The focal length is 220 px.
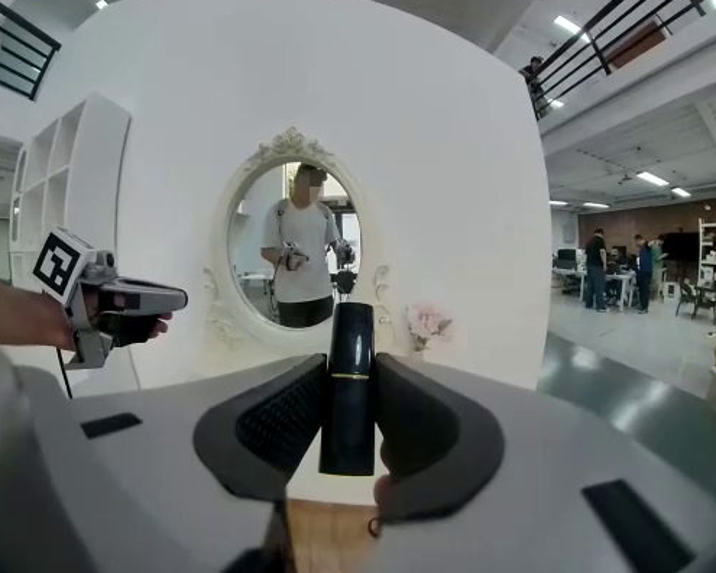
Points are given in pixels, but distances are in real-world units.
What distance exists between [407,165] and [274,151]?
1.403 feet

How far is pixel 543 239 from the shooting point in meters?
0.72

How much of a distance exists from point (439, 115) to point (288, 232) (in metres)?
0.67

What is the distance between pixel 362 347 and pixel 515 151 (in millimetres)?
985

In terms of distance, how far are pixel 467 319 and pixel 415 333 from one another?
0.829ft

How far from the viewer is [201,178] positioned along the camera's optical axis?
0.59 meters

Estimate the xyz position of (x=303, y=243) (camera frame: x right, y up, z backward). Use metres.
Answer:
(-0.183, 0.140, -0.703)

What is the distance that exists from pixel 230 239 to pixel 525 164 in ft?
3.76

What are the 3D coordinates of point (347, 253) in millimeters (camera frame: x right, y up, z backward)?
(-32, 104, -693)

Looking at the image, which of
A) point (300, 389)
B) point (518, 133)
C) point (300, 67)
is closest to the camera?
point (300, 389)

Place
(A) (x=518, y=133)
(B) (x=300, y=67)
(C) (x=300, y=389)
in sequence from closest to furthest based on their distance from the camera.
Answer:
(C) (x=300, y=389) → (B) (x=300, y=67) → (A) (x=518, y=133)

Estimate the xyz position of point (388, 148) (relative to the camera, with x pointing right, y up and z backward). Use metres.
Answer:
(0.100, 0.435, -0.606)

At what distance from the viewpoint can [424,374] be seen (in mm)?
85

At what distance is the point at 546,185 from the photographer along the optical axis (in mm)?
689

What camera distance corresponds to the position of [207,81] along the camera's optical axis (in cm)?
52.0

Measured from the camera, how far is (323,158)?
59.0cm

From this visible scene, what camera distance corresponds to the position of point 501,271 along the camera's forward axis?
0.72 meters

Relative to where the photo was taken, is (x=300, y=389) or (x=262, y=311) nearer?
(x=300, y=389)

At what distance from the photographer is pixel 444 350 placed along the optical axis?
29.07 inches

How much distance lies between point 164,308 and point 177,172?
0.70 m

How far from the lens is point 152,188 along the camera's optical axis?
0.59 m

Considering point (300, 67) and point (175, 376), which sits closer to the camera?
point (300, 67)
